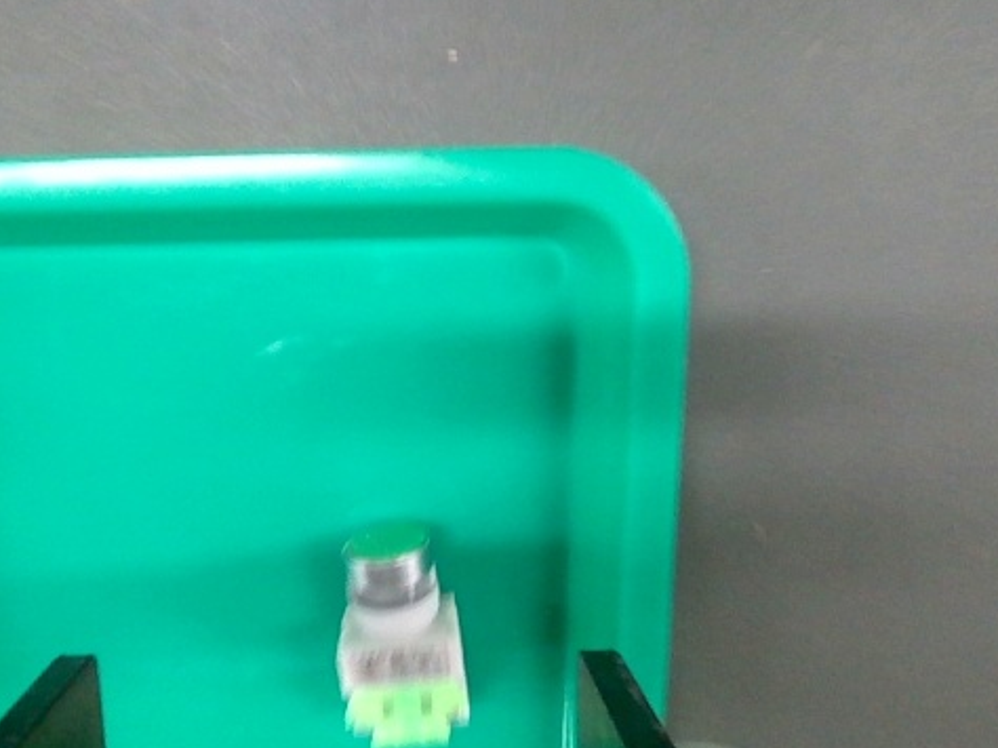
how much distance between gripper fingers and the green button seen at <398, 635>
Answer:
8.1 centimeters
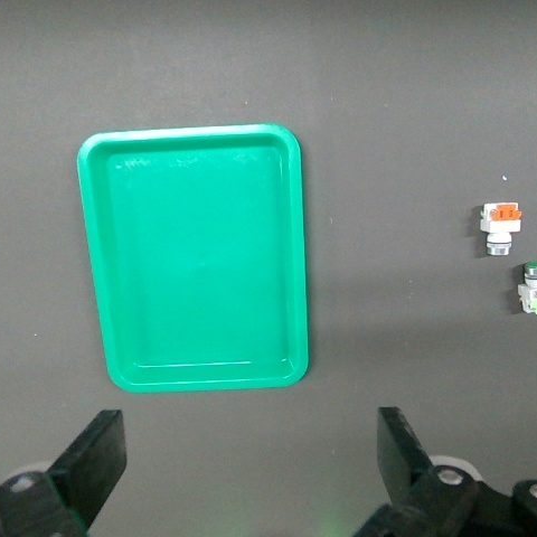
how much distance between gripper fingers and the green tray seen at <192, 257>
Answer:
41.7 centimeters
